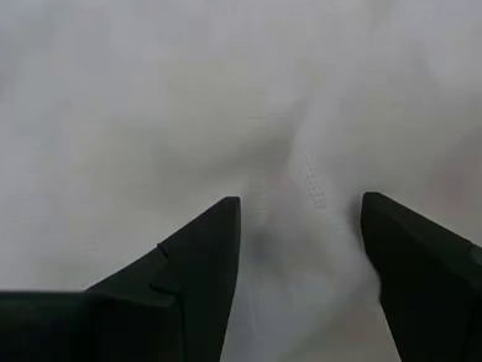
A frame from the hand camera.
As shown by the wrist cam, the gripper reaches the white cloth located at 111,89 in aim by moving up.
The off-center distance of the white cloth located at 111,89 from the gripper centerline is 2.6 inches left.
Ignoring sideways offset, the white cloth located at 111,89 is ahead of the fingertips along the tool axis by 1.5 inches.
